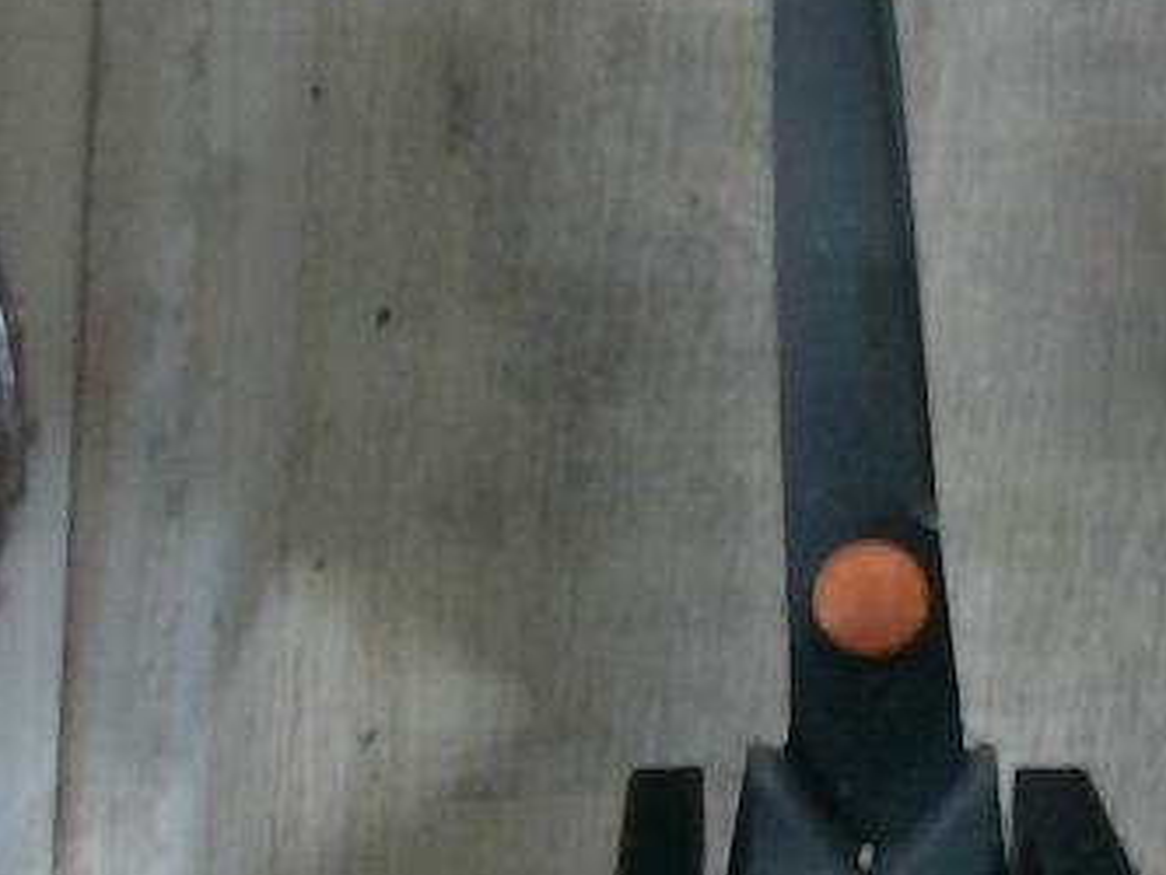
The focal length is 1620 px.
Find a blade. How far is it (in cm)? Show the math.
Location: (873, 722)
Opposite edges: (778, 237), (910, 232)
Apparent size = √((910 - 778)² + (237 - 232)²) = 132 px
True size ≈ 1.2 cm
Depth = focal length × true size / apparent size = 1620 × 1.2 / 132 = 14.7 cm
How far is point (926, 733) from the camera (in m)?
0.138
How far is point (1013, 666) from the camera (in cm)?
17.5
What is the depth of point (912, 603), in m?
0.136
